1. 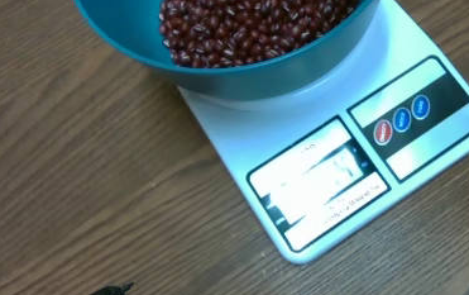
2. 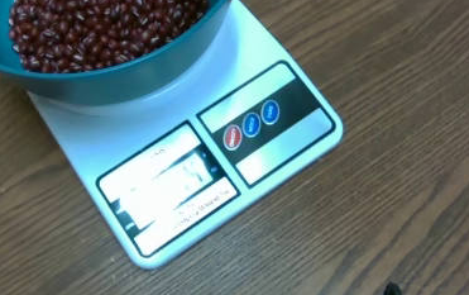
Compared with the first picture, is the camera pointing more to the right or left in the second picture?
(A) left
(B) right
B
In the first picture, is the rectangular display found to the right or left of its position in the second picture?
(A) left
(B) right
B
